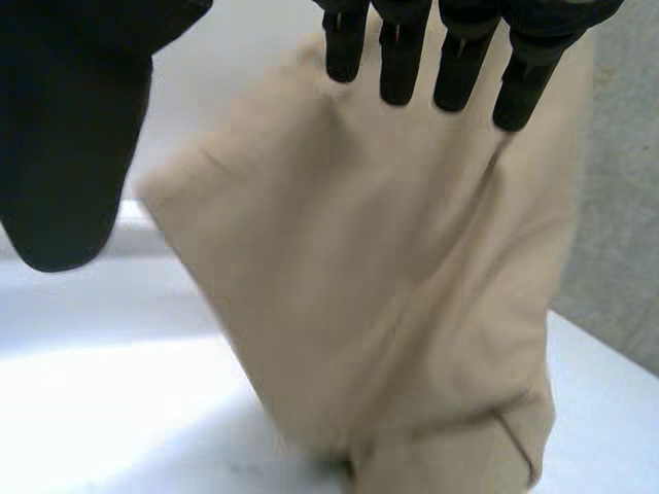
Is the separation between point (596, 357) and the camera under 900 mm? Format: JSON
=> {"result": true}
Estimate depth: point (635, 209). In millimetres, please. Roughly is fine. Format: JSON
=> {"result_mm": 653}
What's the camera depth reading for point (609, 38) in millimetres? Roughly is fine. Format: JSON
=> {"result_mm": 677}
From the camera, how far is point (590, 322) in millimetres? Roughly is fine. Format: JSON
=> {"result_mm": 716}
Guess how far point (636, 51) is from the lens. In millimetres, please. Roughly is fine. Format: JSON
=> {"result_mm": 645}
What's the depth of point (624, 104) in this frame in millimetres? Roughly is fine. Format: JSON
=> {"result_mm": 663}
